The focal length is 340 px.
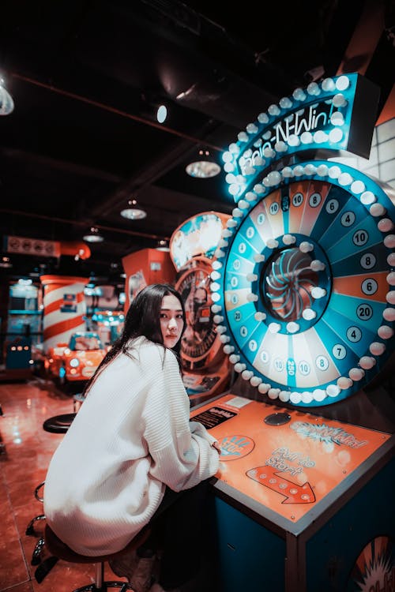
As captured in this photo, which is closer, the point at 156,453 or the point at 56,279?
the point at 156,453

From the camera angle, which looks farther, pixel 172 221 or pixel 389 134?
pixel 172 221

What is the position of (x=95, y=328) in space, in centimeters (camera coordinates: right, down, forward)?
(-524, 168, 1716)

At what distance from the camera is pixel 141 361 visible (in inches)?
59.8

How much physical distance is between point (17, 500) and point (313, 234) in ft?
11.4

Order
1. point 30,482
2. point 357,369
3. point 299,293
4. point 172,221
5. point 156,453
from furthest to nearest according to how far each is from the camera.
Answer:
point 172,221, point 30,482, point 299,293, point 357,369, point 156,453

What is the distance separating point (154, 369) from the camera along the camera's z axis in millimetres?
1488

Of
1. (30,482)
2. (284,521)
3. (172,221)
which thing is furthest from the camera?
(172,221)

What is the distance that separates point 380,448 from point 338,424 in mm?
290

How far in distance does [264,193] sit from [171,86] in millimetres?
1912

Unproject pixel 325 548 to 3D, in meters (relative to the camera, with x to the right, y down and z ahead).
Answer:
(0.45, 0.88, 1.17)

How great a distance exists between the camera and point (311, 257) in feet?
6.29

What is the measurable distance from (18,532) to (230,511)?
2307 mm

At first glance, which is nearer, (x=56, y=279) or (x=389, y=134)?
(x=389, y=134)

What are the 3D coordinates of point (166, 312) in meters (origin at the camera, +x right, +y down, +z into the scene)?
(-0.18, 0.10, 1.94)

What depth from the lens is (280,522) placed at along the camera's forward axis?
1117mm

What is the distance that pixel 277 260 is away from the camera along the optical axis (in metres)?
2.14

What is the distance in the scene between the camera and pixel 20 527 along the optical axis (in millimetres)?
2740

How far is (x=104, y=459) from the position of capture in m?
1.29

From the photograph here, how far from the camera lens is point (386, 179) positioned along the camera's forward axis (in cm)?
222

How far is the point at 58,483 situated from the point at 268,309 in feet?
4.80

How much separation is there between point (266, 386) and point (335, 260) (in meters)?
0.85

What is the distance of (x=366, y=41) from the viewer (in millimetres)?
2426
